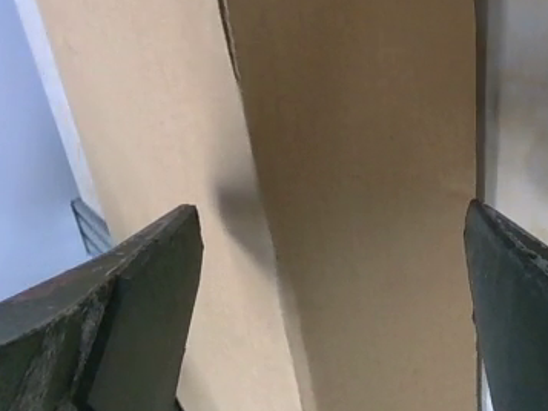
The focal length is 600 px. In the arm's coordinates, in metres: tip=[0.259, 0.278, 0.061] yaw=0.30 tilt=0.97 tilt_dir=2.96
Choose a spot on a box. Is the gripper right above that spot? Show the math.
Box: pixel (266, 49)
Spot straight below the gripper: (334, 216)
Offset right in the picture ≈ 0.004 m
Offset up in the picture ≈ 0.048 m
Picture right, in the arm's axes = (cos(yaw), sin(yaw)) = (cos(0.30), sin(0.30)) = (0.955, 0.296)
Picture up, in the arm's axes = (-sin(yaw), cos(yaw)) = (-0.296, 0.955)
Move = offset right × picture right + offset up × picture up = 0.004 × (0.955, 0.296) + 0.048 × (-0.296, 0.955) = (-0.010, 0.047) m
Target = tip + move = (0.259, 0.278) + (-0.010, 0.047) = (0.249, 0.325) m
Distance to move = √((-0.010)² + 0.047²) = 0.048 m
Lined up (within 0.02 m)? 0.048 ≥ 0.02, so no
